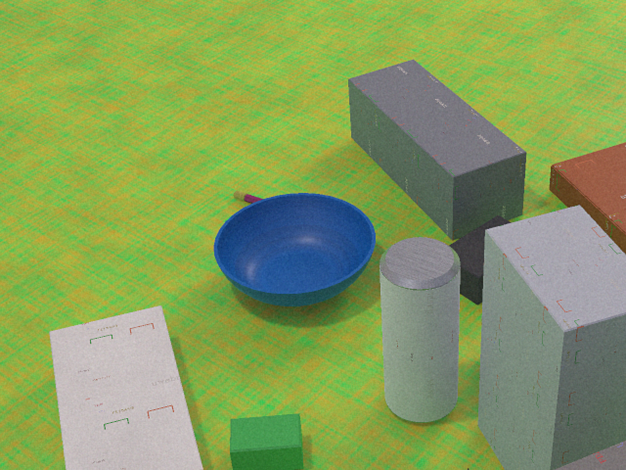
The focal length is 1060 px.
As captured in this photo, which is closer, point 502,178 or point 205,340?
point 205,340

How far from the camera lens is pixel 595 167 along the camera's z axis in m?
0.949

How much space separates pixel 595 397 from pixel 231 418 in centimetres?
28.0

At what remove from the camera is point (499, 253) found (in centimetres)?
63.5

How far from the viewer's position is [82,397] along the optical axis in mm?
753

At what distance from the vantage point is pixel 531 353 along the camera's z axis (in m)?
0.625

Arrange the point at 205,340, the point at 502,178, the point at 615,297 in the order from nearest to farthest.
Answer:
the point at 615,297, the point at 205,340, the point at 502,178

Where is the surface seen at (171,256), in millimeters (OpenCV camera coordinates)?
(-125, 19, 936)

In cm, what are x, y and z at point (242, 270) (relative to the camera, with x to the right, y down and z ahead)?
(-6.0, 3.0, 89.4)

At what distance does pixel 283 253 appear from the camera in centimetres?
92.1

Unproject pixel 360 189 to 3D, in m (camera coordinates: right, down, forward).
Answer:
(0.044, -0.043, 0.995)

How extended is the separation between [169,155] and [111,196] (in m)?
0.082

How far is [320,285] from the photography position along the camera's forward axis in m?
0.884

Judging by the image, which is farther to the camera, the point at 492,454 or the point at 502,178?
the point at 502,178

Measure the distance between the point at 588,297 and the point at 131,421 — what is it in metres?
0.325

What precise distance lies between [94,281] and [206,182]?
16.4 centimetres

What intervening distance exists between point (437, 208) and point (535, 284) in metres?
0.331

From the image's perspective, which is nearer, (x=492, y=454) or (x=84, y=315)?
(x=492, y=454)

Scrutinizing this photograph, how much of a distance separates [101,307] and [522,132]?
0.449 m

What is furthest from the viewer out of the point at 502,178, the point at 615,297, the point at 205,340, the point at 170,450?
the point at 502,178

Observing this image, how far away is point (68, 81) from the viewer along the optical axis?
120.0cm

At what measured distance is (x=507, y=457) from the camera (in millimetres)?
712

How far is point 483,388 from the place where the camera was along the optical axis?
724 millimetres
